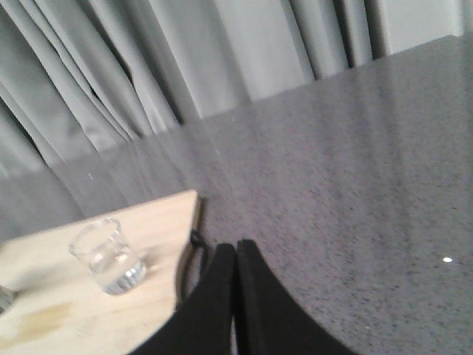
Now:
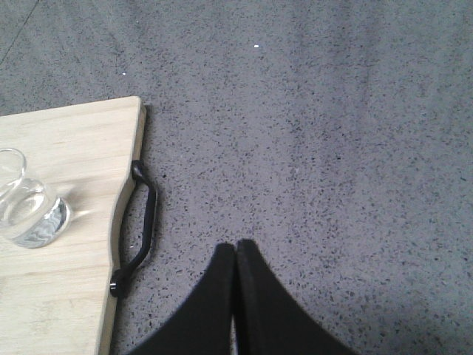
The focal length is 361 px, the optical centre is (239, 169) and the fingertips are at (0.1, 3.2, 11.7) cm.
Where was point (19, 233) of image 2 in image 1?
[109, 282]
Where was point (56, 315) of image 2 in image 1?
[133, 335]
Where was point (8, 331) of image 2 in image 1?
[97, 350]
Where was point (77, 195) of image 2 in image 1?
[151, 256]
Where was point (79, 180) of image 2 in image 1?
[152, 246]
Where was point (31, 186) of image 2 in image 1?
[120, 248]
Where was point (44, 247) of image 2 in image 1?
[126, 293]
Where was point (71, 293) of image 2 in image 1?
[145, 320]
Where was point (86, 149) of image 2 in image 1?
[158, 227]
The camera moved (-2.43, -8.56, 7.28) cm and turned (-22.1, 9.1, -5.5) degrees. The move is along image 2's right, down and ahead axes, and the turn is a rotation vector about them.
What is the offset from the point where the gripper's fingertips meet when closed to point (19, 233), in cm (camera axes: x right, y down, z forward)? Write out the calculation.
In image 1: (109, 282)
Lens distortion: small
With the camera's turn undone = (109, 282) rotated by (22.1, -9.1, 5.5) degrees = (42, 126)
Shift in y = 126 - 233 = -107 px
Pixels from centre = 126 - 169 = -43 px
Depth = (focal length * move down - pixels from centre * move ahead) / shift = (361 * (-8.56) - (-43) * 7.28) / (-107) = (-3090.16 - (-313.04)) / (-107) = -2777.12 / (-107) = 26.0 cm
Right of the camera: about -15.6 cm
Down from the camera: about 4.5 cm
Offset = (right, down, depth) - fingertips = (-15.6, 4.5, 26.0) - (0.1, 3.2, 11.7) = (-15.7, 1.3, 14.3) cm
If I closed now, would that point be between the fingertips? no
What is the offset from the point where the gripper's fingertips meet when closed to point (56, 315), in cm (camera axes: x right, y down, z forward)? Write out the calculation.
In image 1: (133, 335)
Lens distortion: small
With the camera's turn undone = (133, 335) rotated by (22.1, -9.1, 5.5) degrees = (71, 177)
Shift in y = 177 - 315 = -138 px
Pixels from centre = 177 - 169 = 8 px
Depth = (focal length * move down - pixels from centre * move ahead) / shift = (361 * (-8.56) - 8 * 7.28) / (-138) = (-3090.16 - 58.24) / (-138) = -3148.4 / (-138) = 22.8 cm
Right of the camera: about -11.4 cm
Down from the camera: about 9.1 cm
Offset = (right, down, depth) - fingertips = (-11.4, 9.1, 22.8) - (0.1, 3.2, 11.7) = (-11.5, 5.9, 11.1) cm
If I closed now, would that point be between the fingertips? no
